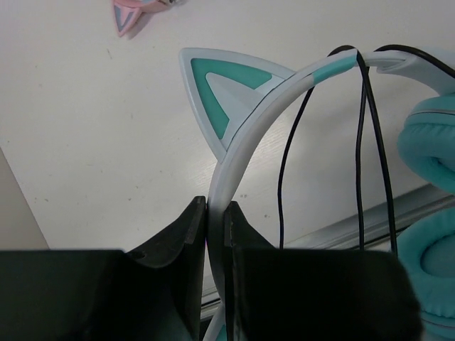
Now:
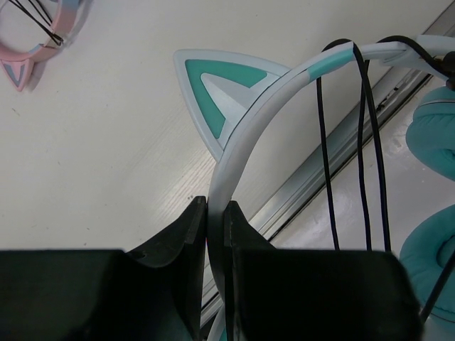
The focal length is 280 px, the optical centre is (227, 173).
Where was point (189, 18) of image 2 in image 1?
[312, 13]
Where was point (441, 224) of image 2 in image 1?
moved
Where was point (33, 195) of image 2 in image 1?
[99, 137]
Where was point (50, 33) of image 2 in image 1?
out of view
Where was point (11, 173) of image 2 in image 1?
[86, 110]
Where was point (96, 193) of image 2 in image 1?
[155, 157]
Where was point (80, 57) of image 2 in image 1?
[186, 20]
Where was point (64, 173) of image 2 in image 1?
[133, 127]
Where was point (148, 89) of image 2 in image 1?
hidden
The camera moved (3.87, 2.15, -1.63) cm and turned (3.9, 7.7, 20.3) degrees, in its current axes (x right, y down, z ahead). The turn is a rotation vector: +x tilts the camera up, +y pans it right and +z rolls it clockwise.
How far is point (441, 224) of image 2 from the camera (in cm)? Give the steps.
In image 1: it moved, so can't triangulate
Depth by eye ≈ 16.6 cm
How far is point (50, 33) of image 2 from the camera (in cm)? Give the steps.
In image 1: out of view, so can't triangulate
Depth by eye ≈ 36.1 cm
